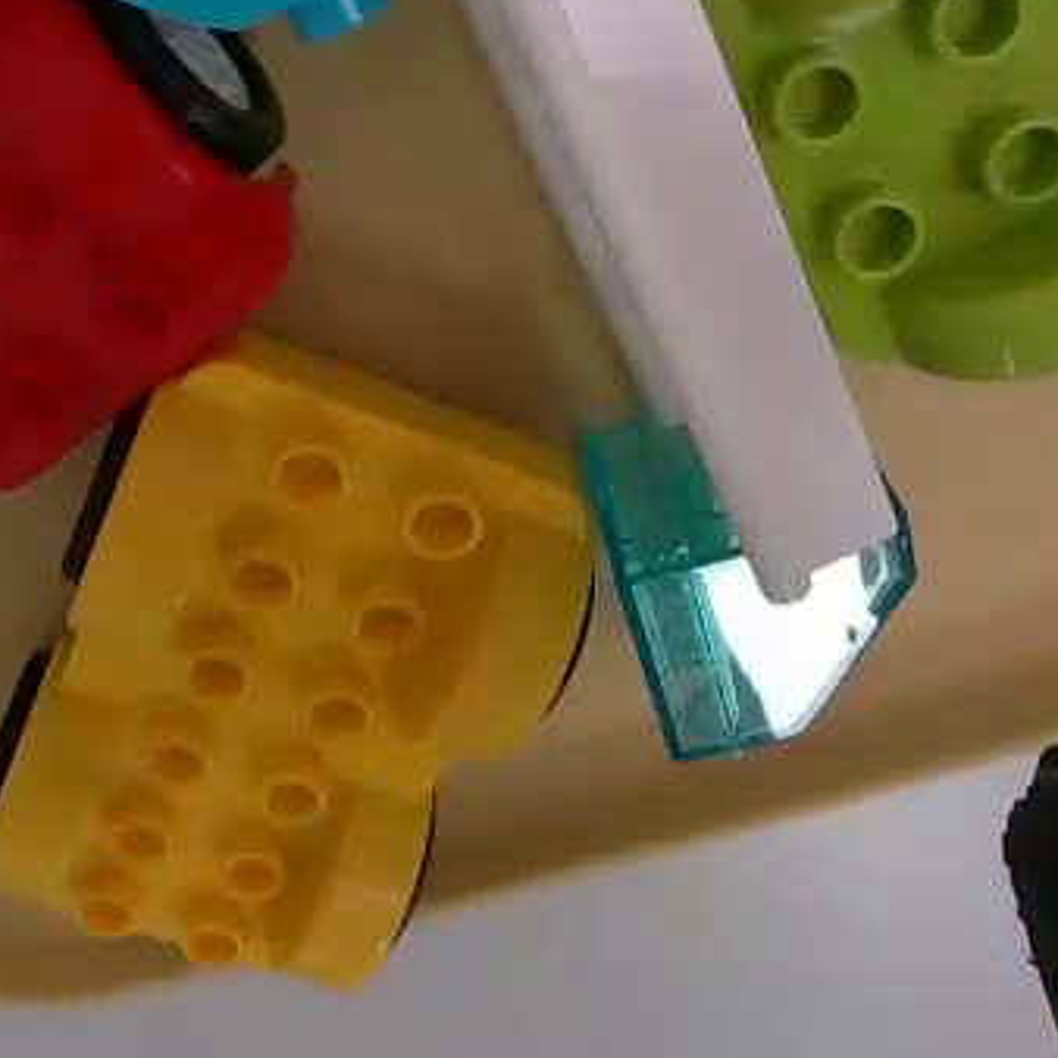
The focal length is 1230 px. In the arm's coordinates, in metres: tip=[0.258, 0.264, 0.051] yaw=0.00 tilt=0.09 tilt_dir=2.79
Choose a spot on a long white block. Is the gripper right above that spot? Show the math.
Long white block: pixel (640, 142)
Going straight down, the gripper lands at: (458, 447)
Error right in the image ≈ 0.017 m
Error up in the image ≈ 0.043 m
Image right, in the arm's axes = (cos(yaw), sin(yaw)) = (cos(0.00), sin(0.00)) = (1.000, 0.000)
Image up, in the arm's axes = (-sin(yaw), cos(yaw)) = (0.000, 1.000)
Move = error right × image right + error up × image up = 0.017 × (1.000, 0.000) + 0.043 × (0.000, 1.000) = (0.017, 0.043) m
New position = tip + move = (0.258, 0.264) + (0.017, 0.043) = (0.275, 0.307) m
Distance to move = √(0.017² + 0.043²) = 0.046 m
Lined up (within 0.02 m)? 0.046 ≥ 0.02, so no
